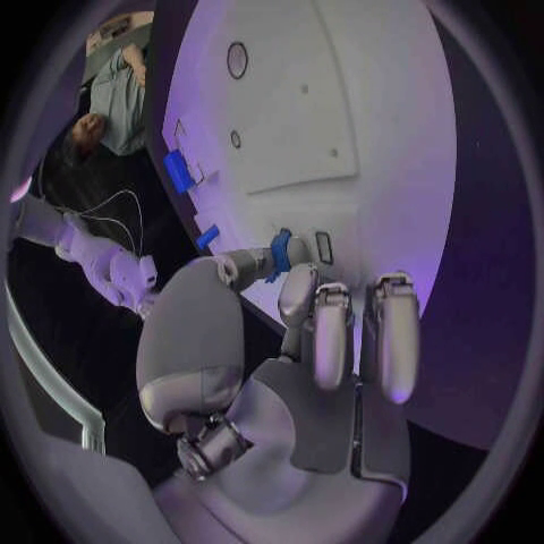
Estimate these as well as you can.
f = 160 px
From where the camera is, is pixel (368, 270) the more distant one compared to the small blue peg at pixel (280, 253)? No
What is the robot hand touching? A blue object, it seems
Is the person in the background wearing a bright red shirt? No, the person's shirt is a pale grey-green.
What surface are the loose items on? A white table
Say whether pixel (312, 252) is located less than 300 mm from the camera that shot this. Yes
